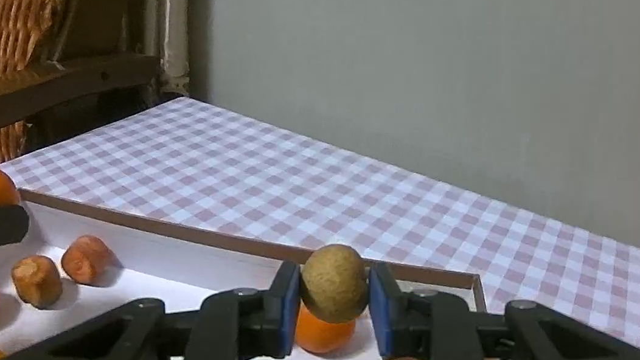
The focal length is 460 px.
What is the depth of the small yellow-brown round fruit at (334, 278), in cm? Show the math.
True size ≈ 2.5 cm
Opposite edges: (334, 244), (334, 323)
Apparent size = 323 - 244 = 79 px
Distance = focal length * true size / apparent size = 460 * 2.5 / 79 = 14.6 cm
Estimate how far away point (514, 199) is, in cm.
46.2
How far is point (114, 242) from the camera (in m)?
0.277
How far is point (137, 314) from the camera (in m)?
0.084
